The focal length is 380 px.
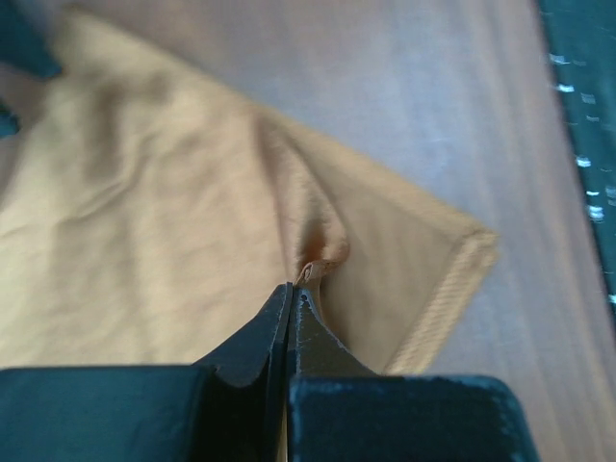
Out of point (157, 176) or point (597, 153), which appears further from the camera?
point (157, 176)

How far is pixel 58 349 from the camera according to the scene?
0.709 feet

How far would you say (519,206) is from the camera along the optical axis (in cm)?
17.6

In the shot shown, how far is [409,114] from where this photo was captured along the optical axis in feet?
0.590

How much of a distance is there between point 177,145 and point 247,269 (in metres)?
0.075

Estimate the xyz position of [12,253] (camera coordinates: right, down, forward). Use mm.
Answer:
(-176, 11, 216)

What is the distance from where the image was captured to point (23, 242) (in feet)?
0.705

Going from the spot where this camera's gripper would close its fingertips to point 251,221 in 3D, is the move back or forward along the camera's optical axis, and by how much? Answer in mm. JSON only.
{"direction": "forward", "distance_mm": 45}

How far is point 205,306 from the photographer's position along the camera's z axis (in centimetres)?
20.0

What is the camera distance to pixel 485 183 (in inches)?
6.98

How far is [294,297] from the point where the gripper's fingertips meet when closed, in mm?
21

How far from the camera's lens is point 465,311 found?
182 mm

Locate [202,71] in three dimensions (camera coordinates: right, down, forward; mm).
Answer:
(-58, -84, 193)

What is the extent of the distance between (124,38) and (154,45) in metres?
0.018

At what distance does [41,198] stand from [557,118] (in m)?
0.272

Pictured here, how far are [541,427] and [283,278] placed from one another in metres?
0.147

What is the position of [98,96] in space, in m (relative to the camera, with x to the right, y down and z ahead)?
(-0.117, -0.075, 0.202)

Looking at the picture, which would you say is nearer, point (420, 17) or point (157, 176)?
point (420, 17)

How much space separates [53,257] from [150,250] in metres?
0.062

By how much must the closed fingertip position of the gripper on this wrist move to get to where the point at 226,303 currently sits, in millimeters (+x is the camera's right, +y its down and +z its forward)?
(-38, 12, 50)

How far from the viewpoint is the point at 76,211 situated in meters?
0.208

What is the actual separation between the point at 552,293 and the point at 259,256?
0.472 ft

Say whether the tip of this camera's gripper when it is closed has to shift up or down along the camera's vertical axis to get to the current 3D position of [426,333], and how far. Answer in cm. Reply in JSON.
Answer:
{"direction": "down", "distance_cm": 2.4}

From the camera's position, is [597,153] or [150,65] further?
[150,65]

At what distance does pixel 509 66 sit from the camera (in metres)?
0.172
